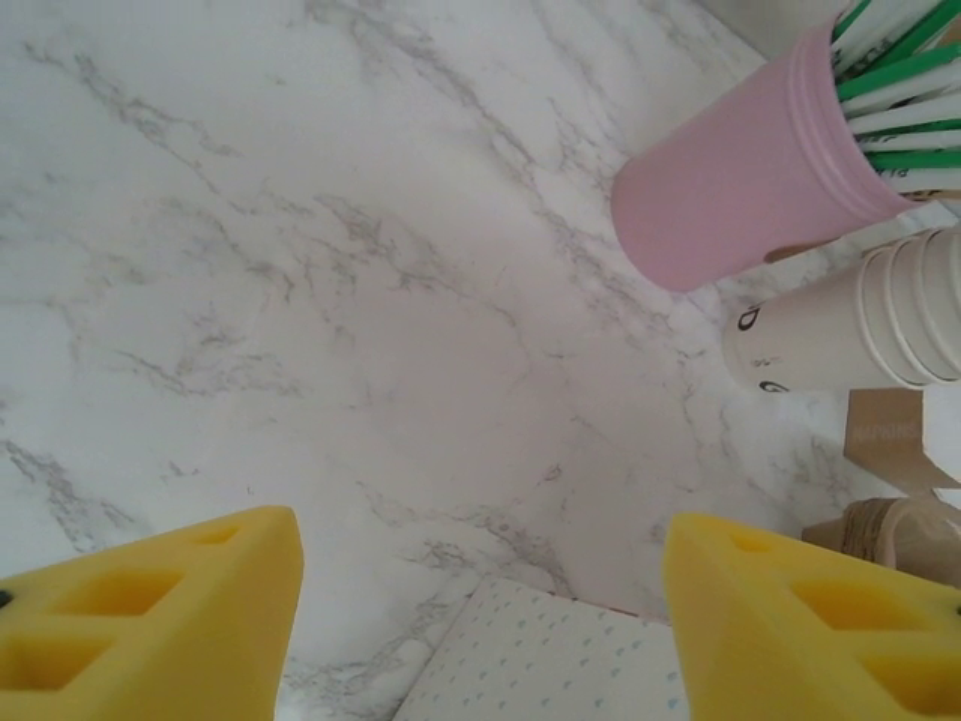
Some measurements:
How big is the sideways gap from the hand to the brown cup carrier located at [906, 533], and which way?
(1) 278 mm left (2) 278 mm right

2

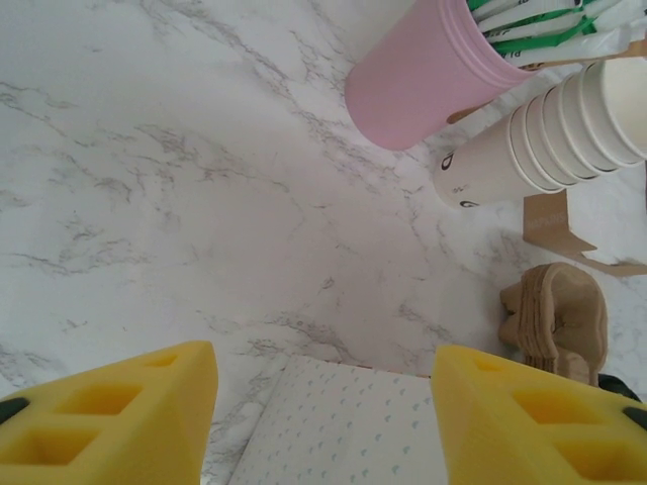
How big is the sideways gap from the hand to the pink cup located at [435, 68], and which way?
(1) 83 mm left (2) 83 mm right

2

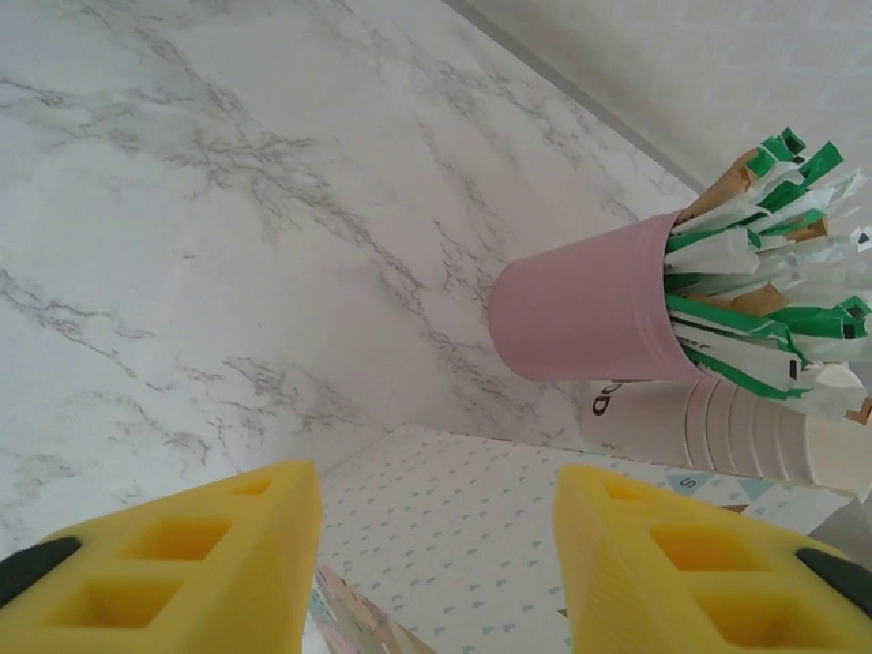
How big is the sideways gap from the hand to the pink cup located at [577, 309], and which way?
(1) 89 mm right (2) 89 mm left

1

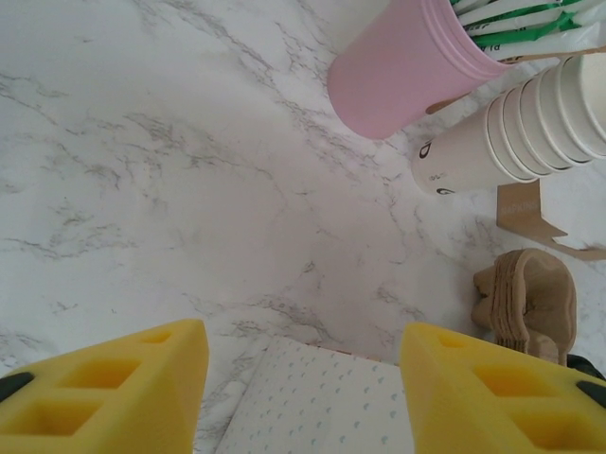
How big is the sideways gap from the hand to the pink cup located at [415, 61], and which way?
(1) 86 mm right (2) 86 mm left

1

